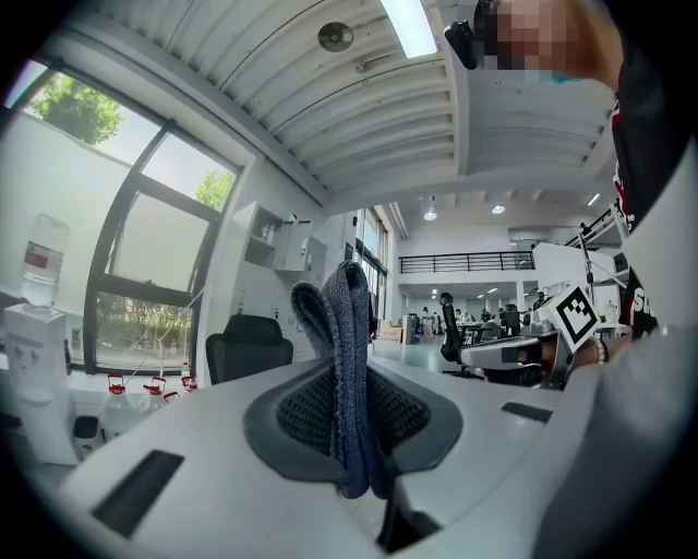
What distance is the cloth @ x=348, y=361 from the camera at (m)? Format: JSON
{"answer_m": 0.08}
Give the depth of the chair @ x=250, y=346 relative to the camera. [m] Format: JSON
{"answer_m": 0.89}
Need depth of point x=225, y=259 from the camera. [m] Format: JSON
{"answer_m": 1.10}
